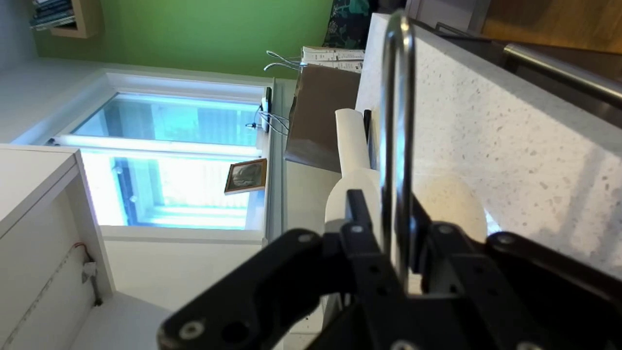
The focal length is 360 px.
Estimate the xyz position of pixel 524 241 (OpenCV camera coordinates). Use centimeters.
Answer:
(7.1, 2.2, 12.0)

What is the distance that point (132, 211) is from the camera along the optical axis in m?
1.61

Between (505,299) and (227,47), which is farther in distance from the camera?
(227,47)

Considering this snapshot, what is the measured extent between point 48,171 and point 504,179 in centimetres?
63.5

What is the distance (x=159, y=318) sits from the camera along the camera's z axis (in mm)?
768

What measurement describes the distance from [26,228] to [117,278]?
370 millimetres

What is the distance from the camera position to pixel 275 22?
7.138 feet

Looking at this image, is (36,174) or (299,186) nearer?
(36,174)

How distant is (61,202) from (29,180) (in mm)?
92

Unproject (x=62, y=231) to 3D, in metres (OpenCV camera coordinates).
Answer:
(-0.450, 0.098, 0.638)

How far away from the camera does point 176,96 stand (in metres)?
2.01

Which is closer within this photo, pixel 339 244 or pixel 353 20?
pixel 339 244

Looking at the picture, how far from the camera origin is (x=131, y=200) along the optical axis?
164.3 centimetres

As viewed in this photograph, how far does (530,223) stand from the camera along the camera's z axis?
0.21 metres

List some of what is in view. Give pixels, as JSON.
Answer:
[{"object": "handle", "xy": [400, 121]}]

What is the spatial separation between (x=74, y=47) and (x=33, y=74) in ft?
1.02

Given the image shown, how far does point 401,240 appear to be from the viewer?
0.471 ft

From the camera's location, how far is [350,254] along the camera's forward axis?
107 millimetres
